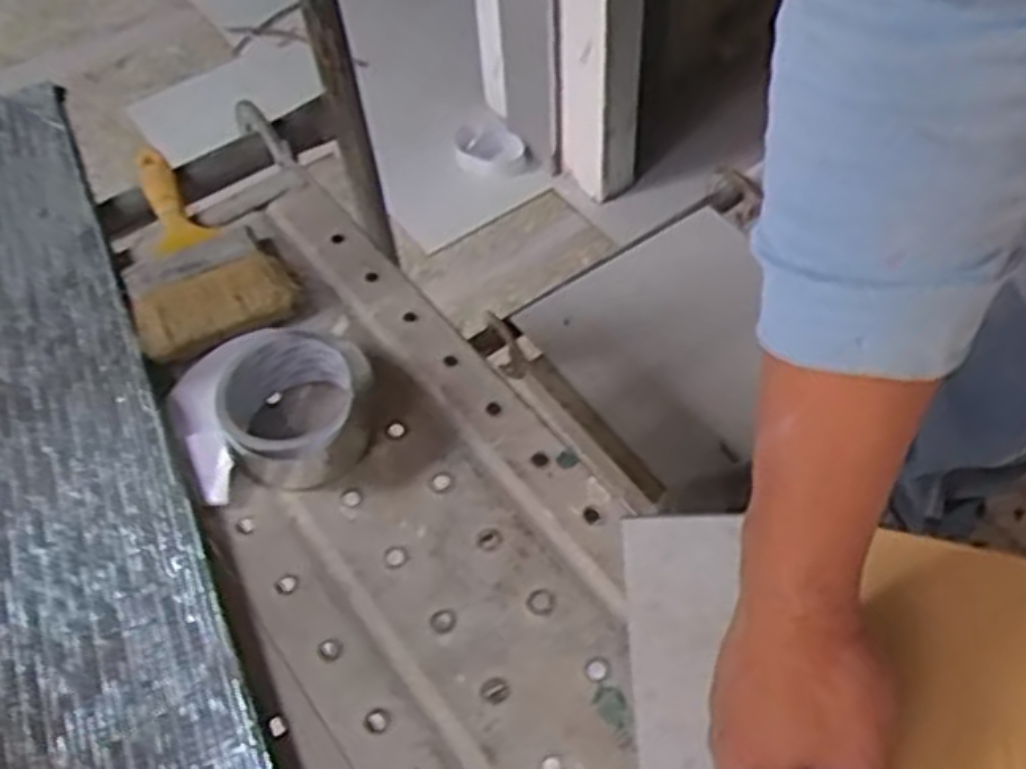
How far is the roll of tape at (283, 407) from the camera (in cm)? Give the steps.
Edge pixels: (169, 414), (370, 414)
Real span ≈ 12.2 cm
Span in the image = 370 − 169 = 201 px
Focal length ≈ 990 px
Distance = focal length × real span / span in the image = 990 × 12.2 / 201 = 60.1 cm
